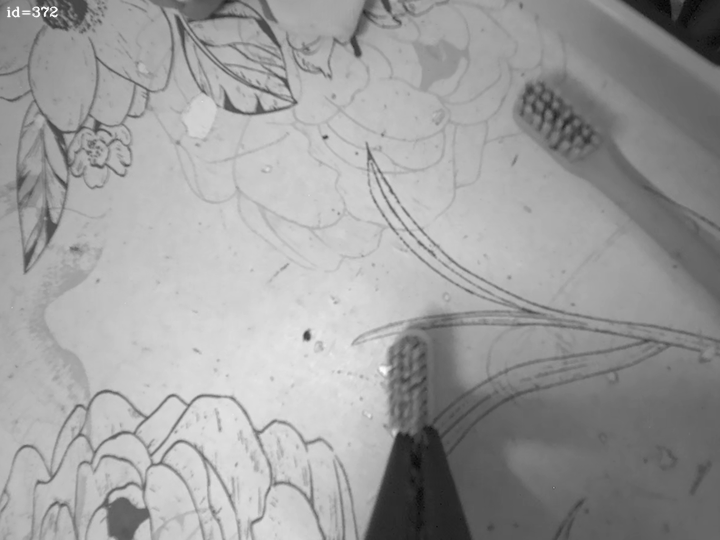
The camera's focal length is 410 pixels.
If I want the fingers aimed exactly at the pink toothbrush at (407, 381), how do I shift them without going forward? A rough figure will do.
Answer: Left 0 centimeters; up 1 centimeter
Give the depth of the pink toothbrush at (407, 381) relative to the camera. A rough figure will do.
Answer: 10 centimeters
